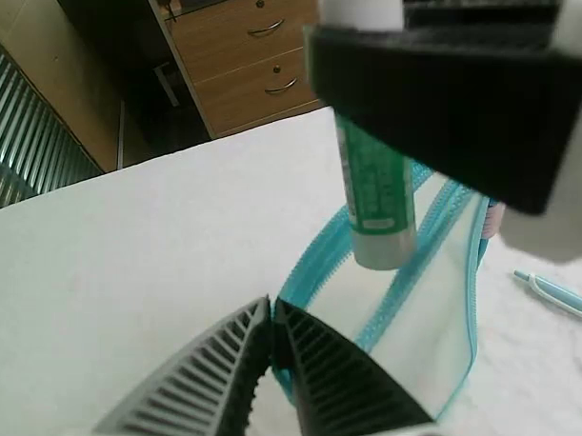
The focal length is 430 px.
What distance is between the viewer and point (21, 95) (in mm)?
1223

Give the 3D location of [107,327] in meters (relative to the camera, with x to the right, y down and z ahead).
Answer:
(-0.203, 0.120, 0.478)

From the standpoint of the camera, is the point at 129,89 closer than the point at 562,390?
No

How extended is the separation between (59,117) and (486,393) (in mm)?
1475

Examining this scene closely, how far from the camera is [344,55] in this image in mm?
87

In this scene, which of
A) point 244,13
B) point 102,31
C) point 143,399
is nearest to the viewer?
point 143,399

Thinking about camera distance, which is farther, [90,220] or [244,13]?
[244,13]

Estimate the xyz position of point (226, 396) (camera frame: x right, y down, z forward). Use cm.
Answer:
(-1.4, 3.8, 9.1)

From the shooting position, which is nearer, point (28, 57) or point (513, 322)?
point (513, 322)

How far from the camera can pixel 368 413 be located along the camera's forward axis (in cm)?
8.7

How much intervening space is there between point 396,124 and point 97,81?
2.079 m

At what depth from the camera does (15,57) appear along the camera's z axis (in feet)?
4.065

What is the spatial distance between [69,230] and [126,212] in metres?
0.084

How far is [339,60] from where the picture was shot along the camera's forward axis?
89mm

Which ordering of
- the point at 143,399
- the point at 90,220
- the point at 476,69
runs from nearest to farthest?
1. the point at 476,69
2. the point at 143,399
3. the point at 90,220

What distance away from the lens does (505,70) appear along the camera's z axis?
6.0cm

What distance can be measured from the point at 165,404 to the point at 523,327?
361 millimetres

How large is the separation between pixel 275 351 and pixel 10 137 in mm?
1244

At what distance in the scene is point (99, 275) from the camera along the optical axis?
0.532 m

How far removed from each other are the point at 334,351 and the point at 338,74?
0.065 meters

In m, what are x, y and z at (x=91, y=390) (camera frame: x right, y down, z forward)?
(-0.199, 0.172, 0.431)

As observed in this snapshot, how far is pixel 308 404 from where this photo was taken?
9.2 cm

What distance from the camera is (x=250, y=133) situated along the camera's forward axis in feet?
2.122
